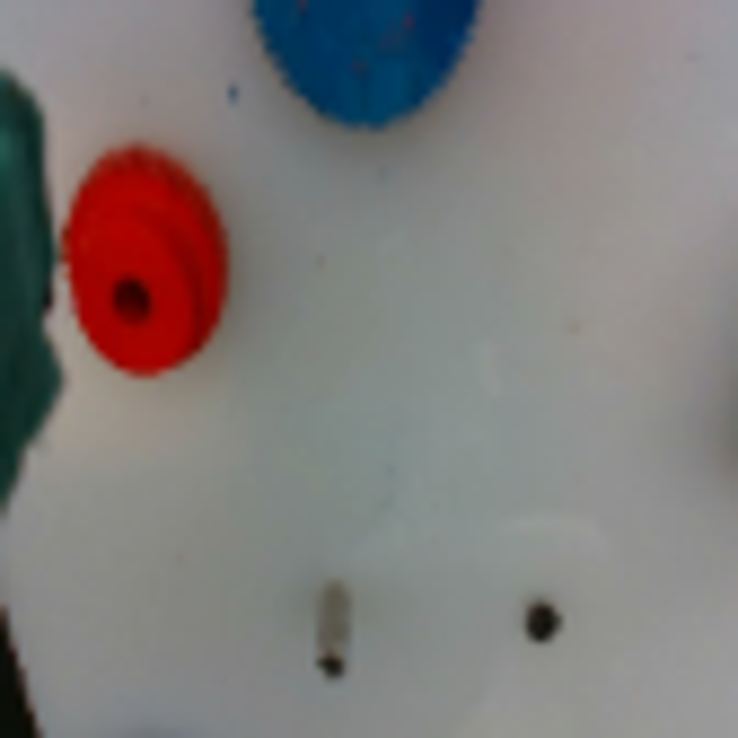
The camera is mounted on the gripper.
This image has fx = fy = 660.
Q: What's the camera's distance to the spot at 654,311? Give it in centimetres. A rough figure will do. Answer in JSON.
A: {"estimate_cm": 25}
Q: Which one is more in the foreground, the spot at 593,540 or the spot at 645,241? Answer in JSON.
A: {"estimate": "spot at 645,241"}
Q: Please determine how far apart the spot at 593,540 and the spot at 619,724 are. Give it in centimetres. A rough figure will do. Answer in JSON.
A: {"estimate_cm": 13}
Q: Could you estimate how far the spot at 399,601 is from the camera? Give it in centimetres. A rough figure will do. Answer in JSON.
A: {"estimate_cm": 32}
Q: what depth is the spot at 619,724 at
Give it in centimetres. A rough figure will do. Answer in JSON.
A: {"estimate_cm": 33}
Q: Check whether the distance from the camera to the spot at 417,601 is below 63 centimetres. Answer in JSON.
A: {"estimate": true}
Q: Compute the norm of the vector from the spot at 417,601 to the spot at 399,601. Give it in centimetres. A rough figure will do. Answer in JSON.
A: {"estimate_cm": 1}
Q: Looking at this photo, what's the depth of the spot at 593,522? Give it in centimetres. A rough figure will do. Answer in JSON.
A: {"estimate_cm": 29}
